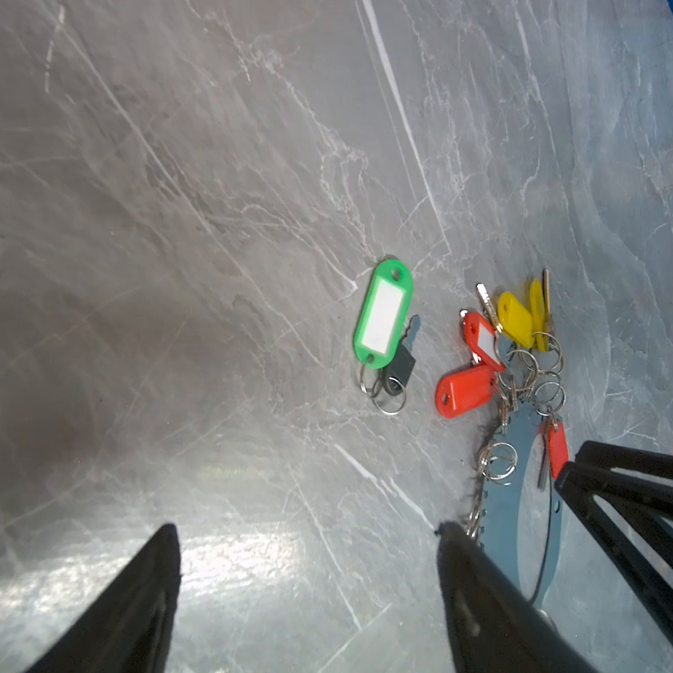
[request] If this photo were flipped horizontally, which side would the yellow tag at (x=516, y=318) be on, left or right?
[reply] left
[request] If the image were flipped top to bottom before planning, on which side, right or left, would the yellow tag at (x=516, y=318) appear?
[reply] right
